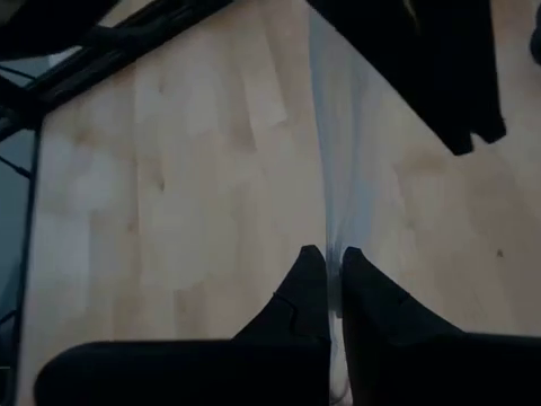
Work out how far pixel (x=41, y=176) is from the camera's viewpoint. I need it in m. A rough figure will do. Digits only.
0.59

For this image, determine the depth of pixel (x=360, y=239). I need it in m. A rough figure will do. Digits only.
0.32

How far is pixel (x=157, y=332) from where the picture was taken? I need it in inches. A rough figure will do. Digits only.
15

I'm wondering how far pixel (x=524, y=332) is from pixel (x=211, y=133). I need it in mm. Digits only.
368

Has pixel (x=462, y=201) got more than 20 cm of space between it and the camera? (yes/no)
Yes

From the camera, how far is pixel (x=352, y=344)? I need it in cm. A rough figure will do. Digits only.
8

